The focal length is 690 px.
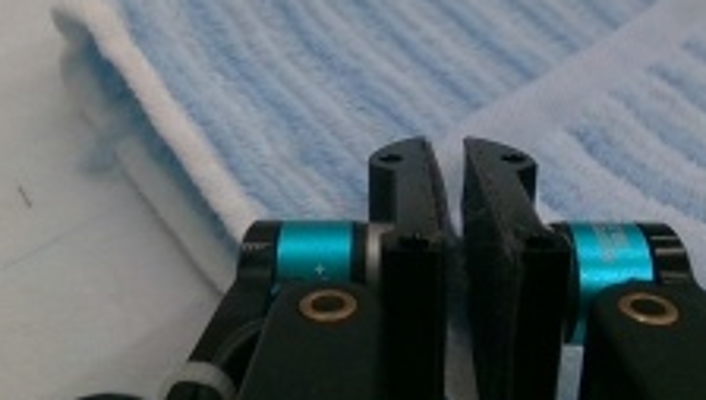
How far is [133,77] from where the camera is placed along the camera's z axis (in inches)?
5.09

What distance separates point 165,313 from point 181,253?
1.1 cm

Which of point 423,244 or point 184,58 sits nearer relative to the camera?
point 423,244

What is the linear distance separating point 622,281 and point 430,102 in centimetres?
8.4

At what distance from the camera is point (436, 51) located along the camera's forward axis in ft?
0.548

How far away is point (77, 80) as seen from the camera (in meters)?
0.150

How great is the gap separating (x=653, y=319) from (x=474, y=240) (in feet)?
0.098

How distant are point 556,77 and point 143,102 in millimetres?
98

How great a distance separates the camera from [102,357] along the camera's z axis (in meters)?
0.119

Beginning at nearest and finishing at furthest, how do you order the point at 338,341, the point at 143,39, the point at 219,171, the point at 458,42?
1. the point at 338,341
2. the point at 219,171
3. the point at 143,39
4. the point at 458,42

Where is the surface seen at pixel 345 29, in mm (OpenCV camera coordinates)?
(-2, -42, 165)

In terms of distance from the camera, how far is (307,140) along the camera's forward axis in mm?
136

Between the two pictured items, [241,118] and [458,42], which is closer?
[241,118]

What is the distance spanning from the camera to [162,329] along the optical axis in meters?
0.123

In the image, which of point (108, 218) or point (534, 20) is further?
point (534, 20)

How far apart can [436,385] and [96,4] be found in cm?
9.9

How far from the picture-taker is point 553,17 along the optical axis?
18.2 centimetres

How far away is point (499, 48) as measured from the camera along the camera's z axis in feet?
0.563

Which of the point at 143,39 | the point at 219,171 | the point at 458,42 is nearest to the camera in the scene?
the point at 219,171

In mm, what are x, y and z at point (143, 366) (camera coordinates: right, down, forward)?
(-35, 28, 119)

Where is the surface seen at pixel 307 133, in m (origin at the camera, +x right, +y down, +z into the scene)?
(-0.009, -0.013, 0.137)

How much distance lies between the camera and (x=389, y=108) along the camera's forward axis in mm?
150
